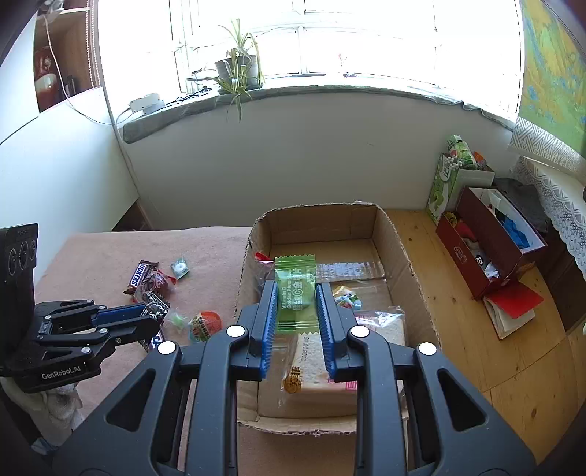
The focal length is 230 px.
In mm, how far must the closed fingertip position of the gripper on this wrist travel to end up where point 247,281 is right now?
115

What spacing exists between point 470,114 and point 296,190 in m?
0.688

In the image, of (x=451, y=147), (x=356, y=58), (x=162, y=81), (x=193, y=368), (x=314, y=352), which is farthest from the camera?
(x=356, y=58)

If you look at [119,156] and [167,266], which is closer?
[167,266]

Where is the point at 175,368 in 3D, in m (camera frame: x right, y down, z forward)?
(-0.038, 0.045, 0.056)

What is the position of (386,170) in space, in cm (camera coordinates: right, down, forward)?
(31.3, -20.7, 69.8)

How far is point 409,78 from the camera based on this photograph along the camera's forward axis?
3.429 feet

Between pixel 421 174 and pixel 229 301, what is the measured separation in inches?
29.14

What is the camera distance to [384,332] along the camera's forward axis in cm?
17.7

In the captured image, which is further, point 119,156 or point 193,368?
point 119,156

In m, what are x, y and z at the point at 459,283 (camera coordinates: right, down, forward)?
(0.484, 0.153, 0.520)

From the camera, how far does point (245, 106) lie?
0.582m

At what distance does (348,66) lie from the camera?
3.325 ft

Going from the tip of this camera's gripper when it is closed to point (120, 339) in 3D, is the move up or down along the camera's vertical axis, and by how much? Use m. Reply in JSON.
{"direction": "down", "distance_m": 0.042}

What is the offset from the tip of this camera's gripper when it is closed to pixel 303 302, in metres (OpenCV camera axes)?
(0.004, -0.001, -0.020)

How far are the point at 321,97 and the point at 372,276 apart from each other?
523 mm

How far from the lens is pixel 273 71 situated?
43.35 inches

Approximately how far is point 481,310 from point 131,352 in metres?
0.775

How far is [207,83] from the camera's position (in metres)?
0.988

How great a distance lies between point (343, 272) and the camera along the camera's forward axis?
0.286 m

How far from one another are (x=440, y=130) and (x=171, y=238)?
0.812m

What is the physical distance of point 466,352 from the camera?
1.210 feet

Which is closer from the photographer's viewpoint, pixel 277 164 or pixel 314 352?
pixel 314 352

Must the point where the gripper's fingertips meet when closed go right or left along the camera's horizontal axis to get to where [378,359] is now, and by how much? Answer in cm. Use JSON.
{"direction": "right", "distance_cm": 2.6}

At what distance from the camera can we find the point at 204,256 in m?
0.337

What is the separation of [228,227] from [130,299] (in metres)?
0.215

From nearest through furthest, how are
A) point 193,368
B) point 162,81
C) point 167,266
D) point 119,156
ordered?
point 193,368 → point 167,266 → point 119,156 → point 162,81
